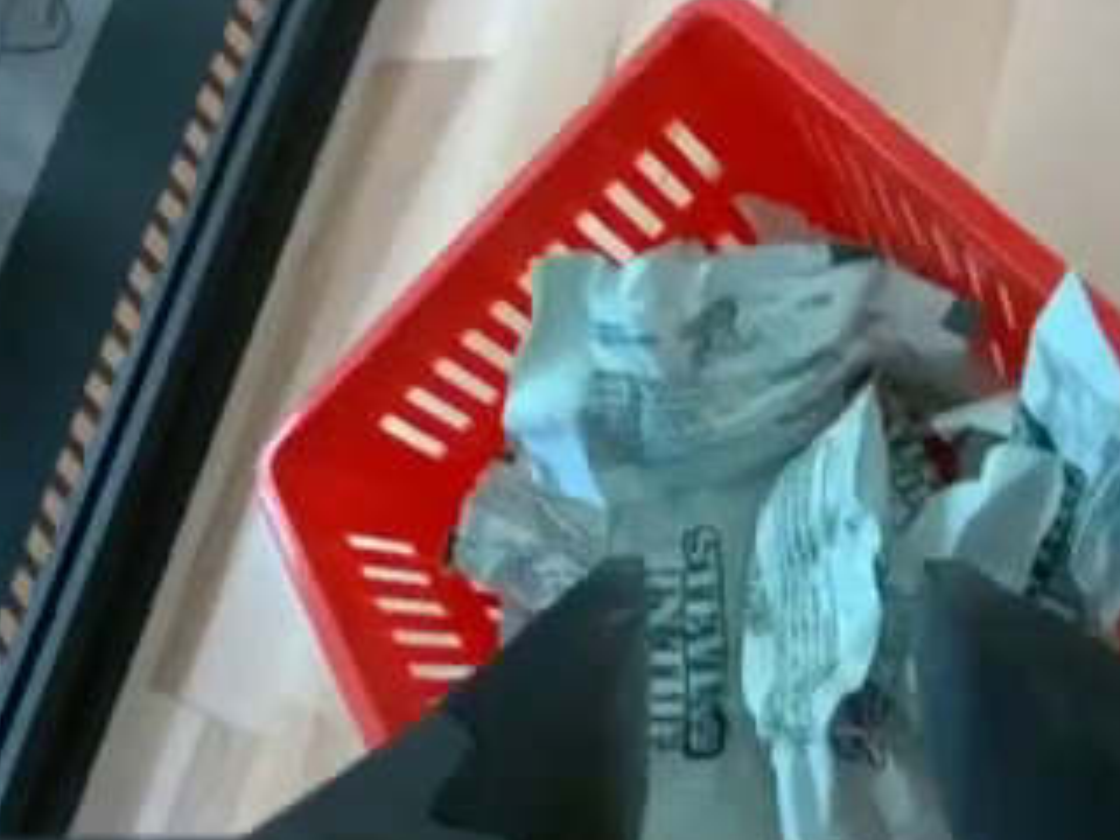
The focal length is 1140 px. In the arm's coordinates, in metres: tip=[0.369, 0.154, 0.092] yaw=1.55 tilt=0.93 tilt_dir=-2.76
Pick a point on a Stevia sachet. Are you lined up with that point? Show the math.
Stevia sachet: pixel (817, 642)
Spot straight below the gripper: (866, 660)
Offset right in the image: about -0.007 m
Offset up in the image: about 0.003 m
Image right, in the arm's axes = (cos(yaw), sin(yaw)) = (cos(1.55), sin(1.55)) = (0.021, 1.000)
Image up, in the arm's axes = (-sin(yaw), cos(yaw)) = (-1.000, 0.021)
Move = offset right * image right + offset up * image up = -0.007 * (0.021, 1.000) + 0.003 * (-1.000, 0.021) = (-0.003, -0.007) m
New position = tip + move = (0.369, 0.154) + (-0.003, -0.007) = (0.366, 0.147) m
Length of the move = sqrt((-0.003)^2 + (-0.007)^2) = 0.008 m
Lined up (within 0.02 m)? 0.008 < 0.02, so yes
